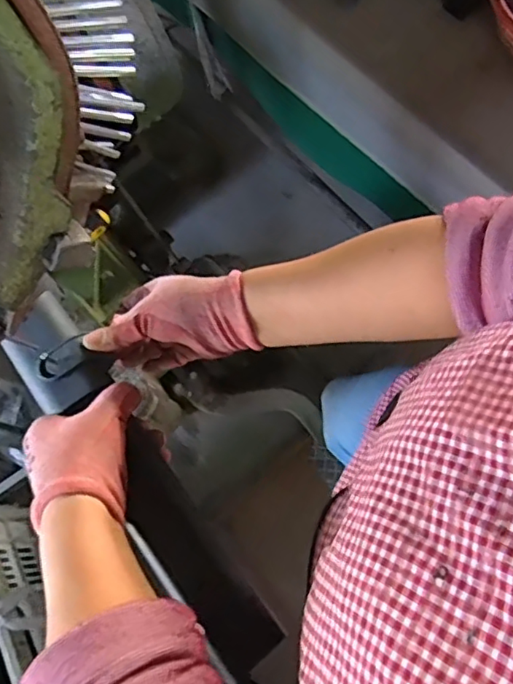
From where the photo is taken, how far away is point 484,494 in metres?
0.229

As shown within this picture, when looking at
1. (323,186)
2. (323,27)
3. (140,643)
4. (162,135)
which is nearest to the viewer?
(140,643)

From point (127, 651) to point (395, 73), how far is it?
32.16 inches

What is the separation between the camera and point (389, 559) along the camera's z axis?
25.3 cm

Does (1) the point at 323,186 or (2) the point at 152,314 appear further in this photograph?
(1) the point at 323,186

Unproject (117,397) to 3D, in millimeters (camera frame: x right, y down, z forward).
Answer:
(-100, 40, 458)

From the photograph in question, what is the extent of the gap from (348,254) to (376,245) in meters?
0.022

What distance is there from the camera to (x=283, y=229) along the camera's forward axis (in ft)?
5.588

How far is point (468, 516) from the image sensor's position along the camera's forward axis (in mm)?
228

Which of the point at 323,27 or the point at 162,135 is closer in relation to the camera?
the point at 323,27

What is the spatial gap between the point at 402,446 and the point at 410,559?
55mm

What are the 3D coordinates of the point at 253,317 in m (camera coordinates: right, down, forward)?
(0.001, -0.020, 0.440)

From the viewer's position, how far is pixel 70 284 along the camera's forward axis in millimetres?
718

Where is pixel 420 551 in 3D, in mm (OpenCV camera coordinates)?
(73, 90, 243)

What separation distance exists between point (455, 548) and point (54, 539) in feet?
0.813

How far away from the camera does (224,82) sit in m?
1.507

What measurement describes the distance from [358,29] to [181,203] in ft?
2.878

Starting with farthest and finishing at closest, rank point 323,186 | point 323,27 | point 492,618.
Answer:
1. point 323,186
2. point 323,27
3. point 492,618

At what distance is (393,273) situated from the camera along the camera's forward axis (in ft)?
1.219

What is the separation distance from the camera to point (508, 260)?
315 mm

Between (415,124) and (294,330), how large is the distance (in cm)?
53.5

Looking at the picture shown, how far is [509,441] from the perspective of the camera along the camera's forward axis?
22.4 cm
